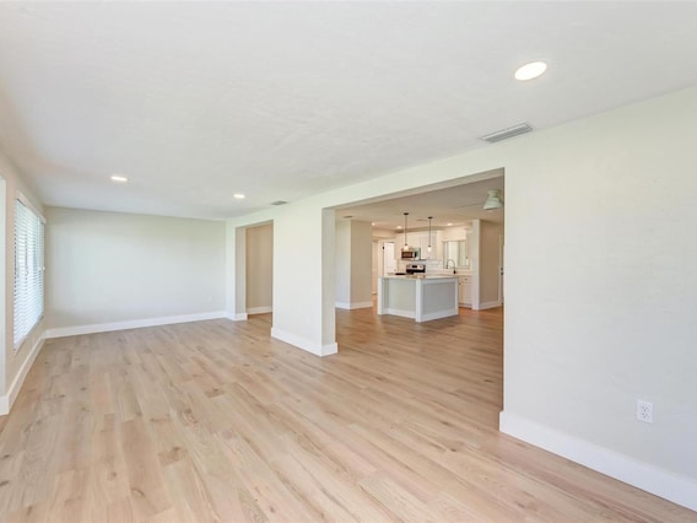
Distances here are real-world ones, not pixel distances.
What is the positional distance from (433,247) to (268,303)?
5815 mm

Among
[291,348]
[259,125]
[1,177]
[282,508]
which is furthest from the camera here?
[291,348]

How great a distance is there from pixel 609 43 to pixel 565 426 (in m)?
2.31

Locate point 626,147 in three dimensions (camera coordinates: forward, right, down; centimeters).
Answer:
(201, 173, -71)

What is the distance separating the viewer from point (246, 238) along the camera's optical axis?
7.81m

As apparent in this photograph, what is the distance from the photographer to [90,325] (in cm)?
613

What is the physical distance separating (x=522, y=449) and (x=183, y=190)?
470 centimetres

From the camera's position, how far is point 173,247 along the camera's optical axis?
704 centimetres

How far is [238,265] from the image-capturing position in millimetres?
7415

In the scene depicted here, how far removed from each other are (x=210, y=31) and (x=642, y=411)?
10.1ft

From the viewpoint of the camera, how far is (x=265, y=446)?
7.95ft

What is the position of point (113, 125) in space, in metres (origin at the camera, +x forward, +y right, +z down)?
(2.32, -1.67, -0.96)

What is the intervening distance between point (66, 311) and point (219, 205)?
136 inches

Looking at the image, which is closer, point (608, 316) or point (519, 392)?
point (608, 316)

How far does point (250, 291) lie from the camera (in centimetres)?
813

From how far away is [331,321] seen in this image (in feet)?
16.0

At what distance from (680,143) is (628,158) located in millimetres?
227

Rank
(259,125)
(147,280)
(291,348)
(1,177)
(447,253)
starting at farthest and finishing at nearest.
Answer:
(447,253)
(147,280)
(291,348)
(1,177)
(259,125)

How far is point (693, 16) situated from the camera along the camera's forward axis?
1271 millimetres

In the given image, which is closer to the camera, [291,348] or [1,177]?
[1,177]

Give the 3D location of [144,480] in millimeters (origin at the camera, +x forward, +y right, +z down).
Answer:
(2034, -1278, 1371)

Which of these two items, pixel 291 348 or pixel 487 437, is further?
pixel 291 348

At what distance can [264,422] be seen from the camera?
2.77 m
